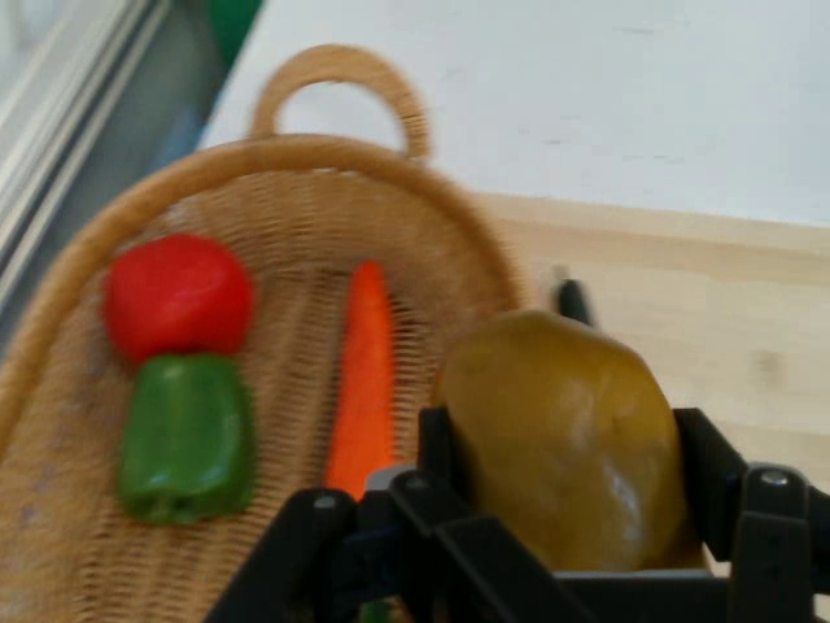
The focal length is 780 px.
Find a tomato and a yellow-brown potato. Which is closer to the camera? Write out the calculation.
Tomato: pixel (177, 292), depth ≈ 38.1 cm
Yellow-brown potato: pixel (566, 428), depth ≈ 15.4 cm
Comparison: 15.4 < 38.1
Answer: yellow-brown potato
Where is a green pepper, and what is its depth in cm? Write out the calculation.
Pixel: (188, 453)
Opposite edges: (186, 356), (186, 522)
Size in the image = 522 - 356 = 166 px
Actual size ≈ 7.9 cm
Distance = focal length · actual size / size in the image = 780 · 7.9 / 166 = 37.1 cm
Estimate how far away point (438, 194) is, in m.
0.428
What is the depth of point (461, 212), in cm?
42.3
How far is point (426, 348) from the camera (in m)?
0.444
